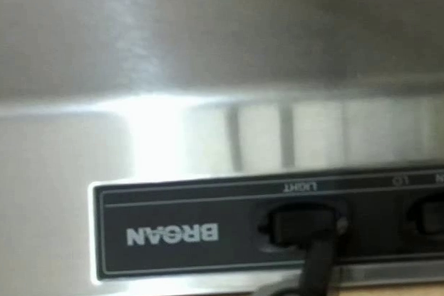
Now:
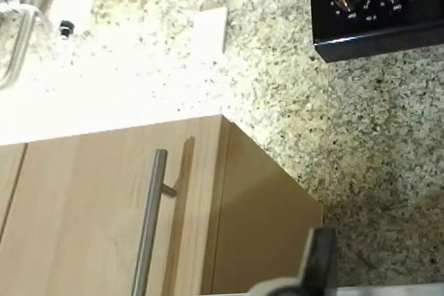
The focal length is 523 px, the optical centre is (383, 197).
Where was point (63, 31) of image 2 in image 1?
out of view
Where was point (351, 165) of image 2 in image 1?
out of view
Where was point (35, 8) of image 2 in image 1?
out of view
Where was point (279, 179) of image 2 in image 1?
out of view
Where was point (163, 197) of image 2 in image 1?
out of view
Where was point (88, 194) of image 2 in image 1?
out of view
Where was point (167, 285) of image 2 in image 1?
out of view
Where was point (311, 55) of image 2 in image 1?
out of view
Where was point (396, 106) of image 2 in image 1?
out of view
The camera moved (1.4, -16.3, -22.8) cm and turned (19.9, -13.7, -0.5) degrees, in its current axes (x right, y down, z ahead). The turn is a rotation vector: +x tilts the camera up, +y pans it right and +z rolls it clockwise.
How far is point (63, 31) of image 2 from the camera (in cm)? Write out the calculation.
Match in image 1: out of view, so can't triangulate
Depth by eye: about 104.3 cm
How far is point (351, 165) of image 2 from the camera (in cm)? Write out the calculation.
Match in image 1: out of view, so can't triangulate
Depth by eye: about 83.6 cm
